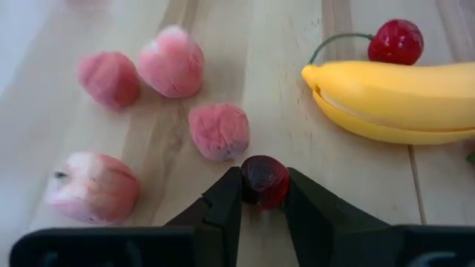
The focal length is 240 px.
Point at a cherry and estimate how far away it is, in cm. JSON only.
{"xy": [264, 173], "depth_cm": 9.5}
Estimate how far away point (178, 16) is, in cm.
15.4
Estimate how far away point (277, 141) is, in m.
0.121
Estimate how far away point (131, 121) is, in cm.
12.6
